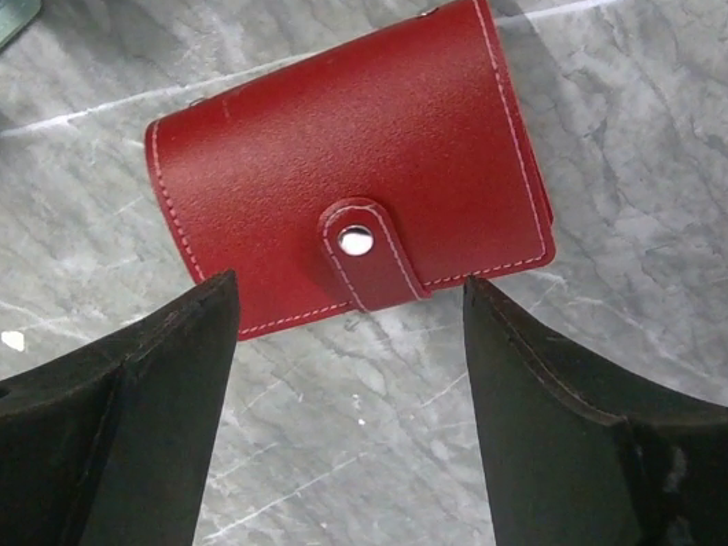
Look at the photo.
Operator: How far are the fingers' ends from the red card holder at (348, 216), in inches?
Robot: I estimate 0.9 in.
